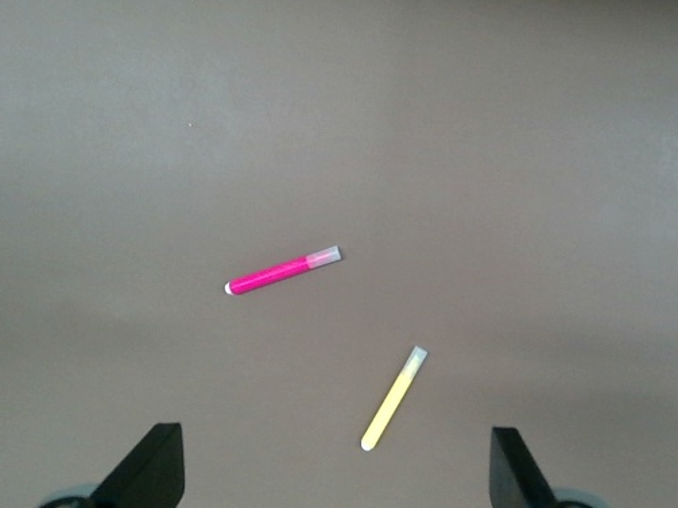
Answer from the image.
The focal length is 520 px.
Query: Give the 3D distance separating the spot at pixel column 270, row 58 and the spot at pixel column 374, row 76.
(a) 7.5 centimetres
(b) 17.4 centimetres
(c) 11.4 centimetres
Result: c
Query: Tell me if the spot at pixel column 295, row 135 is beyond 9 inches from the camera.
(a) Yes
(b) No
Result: a
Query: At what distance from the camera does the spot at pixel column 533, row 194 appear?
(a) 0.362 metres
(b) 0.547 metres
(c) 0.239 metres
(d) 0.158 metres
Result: b
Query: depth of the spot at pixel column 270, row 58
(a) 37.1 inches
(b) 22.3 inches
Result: b
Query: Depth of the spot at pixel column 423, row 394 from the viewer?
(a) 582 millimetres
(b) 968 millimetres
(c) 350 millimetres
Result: a
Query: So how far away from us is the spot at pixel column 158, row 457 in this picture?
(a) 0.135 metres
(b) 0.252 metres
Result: a
